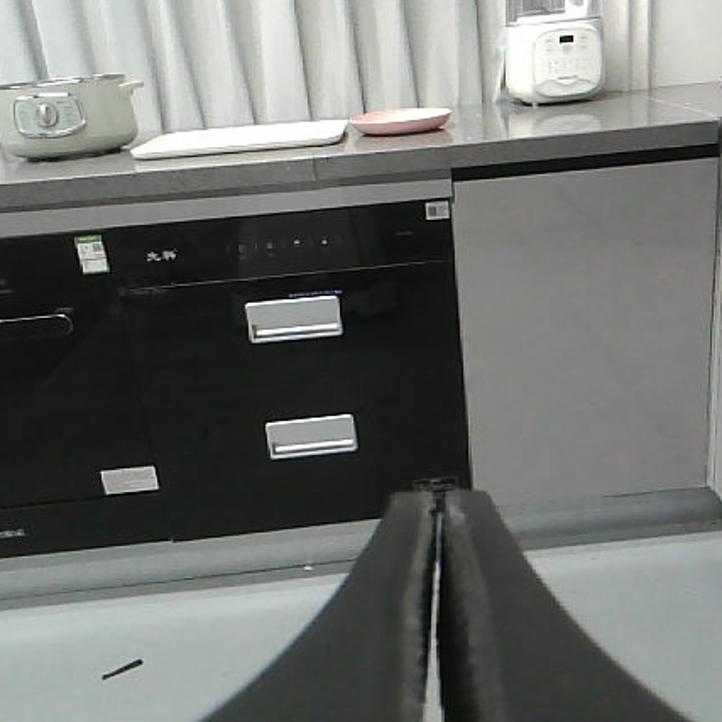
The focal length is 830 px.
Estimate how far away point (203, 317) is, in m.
1.489
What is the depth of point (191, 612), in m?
1.615
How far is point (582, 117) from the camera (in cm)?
158.2
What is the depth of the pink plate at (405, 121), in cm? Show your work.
Actual size ≈ 18.6 cm
Opposite edges: (350, 121), (447, 121)
Size in the image = 447 - 350 = 97 px
Depth = focal length * actual size / size in the image = 830 * 18.6 / 97 = 159.2 cm
